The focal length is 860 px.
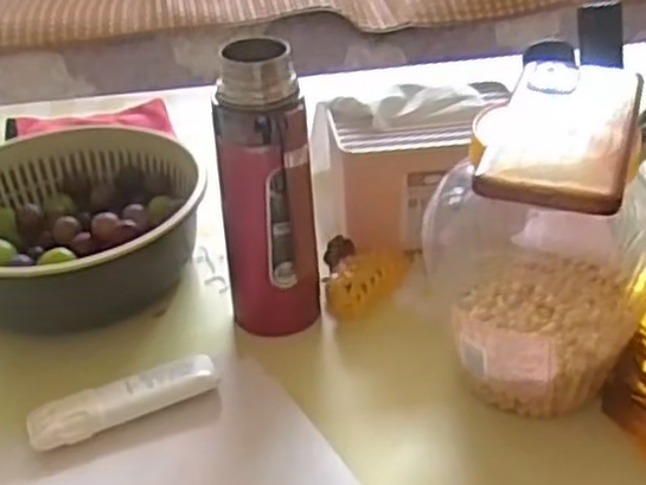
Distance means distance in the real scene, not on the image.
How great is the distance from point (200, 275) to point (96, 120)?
0.309 metres

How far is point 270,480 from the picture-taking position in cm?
53.5

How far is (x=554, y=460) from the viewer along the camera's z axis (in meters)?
0.540

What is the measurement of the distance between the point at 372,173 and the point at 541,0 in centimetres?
96.9

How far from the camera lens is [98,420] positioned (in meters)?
0.567

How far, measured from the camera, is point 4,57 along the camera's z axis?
1.433 meters

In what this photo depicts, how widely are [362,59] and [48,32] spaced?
53.5cm

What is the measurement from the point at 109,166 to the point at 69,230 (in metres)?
0.099

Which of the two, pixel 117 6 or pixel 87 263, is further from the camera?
pixel 117 6

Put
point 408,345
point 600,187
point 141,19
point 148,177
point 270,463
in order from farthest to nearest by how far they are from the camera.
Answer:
1. point 141,19
2. point 148,177
3. point 408,345
4. point 270,463
5. point 600,187

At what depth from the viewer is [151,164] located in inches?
31.21

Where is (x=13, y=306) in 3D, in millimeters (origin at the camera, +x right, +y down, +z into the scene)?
(-235, 48, 659)

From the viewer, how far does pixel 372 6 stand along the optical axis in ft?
4.894

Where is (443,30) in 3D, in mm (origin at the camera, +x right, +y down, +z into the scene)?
(215, -377, 1505)

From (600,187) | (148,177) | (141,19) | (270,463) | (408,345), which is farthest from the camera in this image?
(141,19)

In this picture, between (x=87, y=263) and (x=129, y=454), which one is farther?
(x=87, y=263)

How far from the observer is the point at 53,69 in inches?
56.48

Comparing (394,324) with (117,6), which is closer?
(394,324)

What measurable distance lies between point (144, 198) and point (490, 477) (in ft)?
1.346

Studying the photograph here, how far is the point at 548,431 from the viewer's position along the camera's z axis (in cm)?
56.0

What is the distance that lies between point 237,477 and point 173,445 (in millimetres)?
50

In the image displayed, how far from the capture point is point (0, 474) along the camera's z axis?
542 millimetres

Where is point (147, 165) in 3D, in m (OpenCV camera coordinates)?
(-0.162, -0.071, 0.793)
